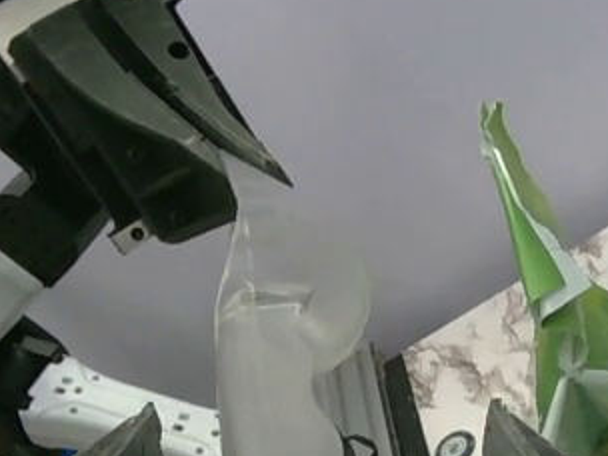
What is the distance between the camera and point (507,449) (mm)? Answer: 124mm.
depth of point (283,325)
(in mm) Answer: 187mm.
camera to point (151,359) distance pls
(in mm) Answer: 893mm.
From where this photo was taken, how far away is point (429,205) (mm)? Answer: 823mm.
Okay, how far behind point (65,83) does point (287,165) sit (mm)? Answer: 489mm.
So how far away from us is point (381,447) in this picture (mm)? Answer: 745mm.
